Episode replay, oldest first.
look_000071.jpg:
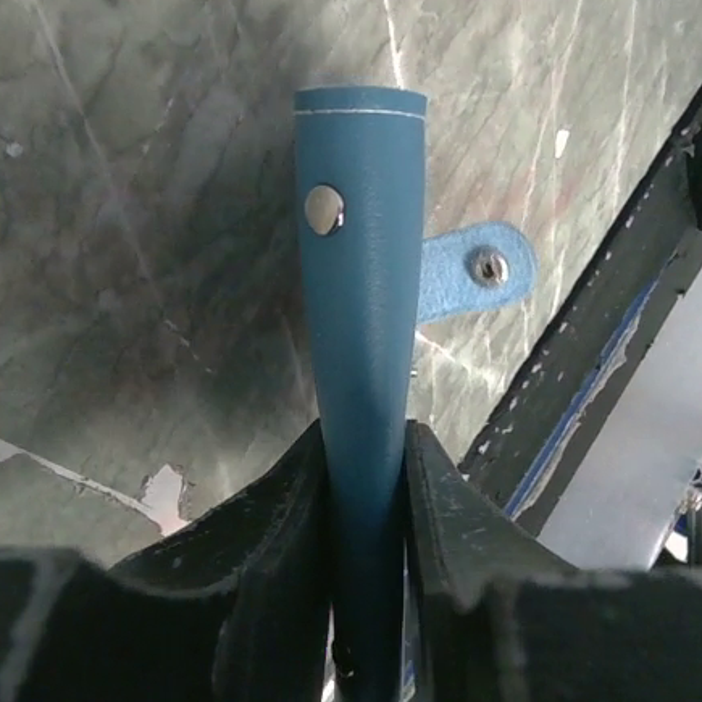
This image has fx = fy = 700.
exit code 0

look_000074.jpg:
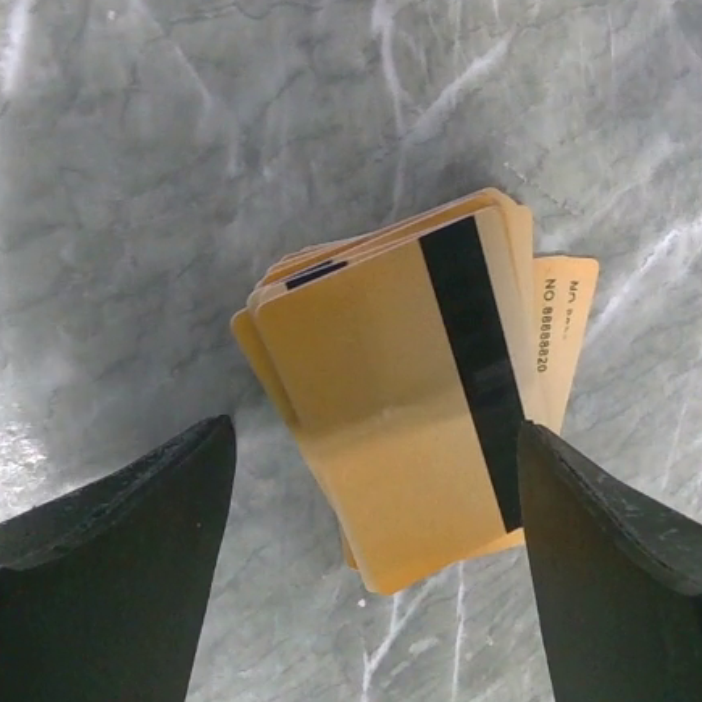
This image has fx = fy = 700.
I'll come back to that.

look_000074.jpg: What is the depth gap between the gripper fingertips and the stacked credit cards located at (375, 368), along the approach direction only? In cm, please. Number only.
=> 1.0
